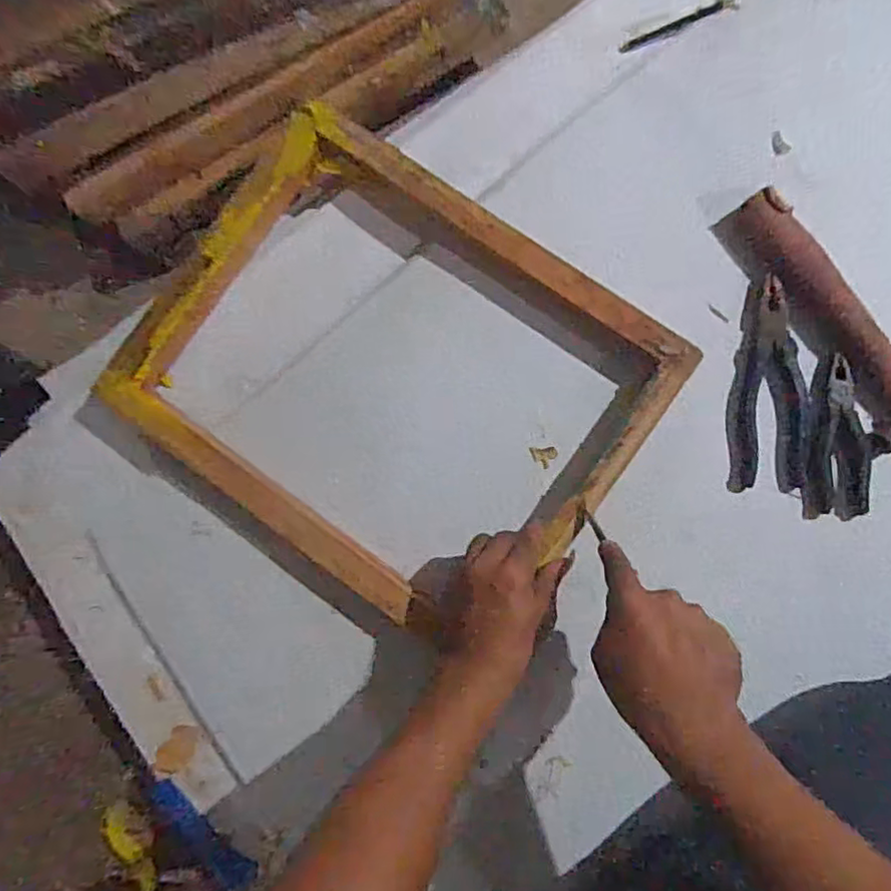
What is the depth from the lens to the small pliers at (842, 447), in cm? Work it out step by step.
Edge pixels: (844, 360), (835, 516)
Real size across the view ≈ 14.4 cm
Size in the image = √((844 - 835)² + (516 - 360)²) = 156 px
Focal length ≈ 630 px
Depth = focal length · real size / size in the image = 630 · 14.4 / 156 = 58.2 cm
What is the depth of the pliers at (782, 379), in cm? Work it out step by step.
Edge pixels: (752, 280), (752, 488)
Real size across the view ≈ 19.4 cm
Size in the image = 488 - 280 = 208 px
Depth = focal length · real size / size in the image = 630 · 19.4 / 208 = 58.8 cm
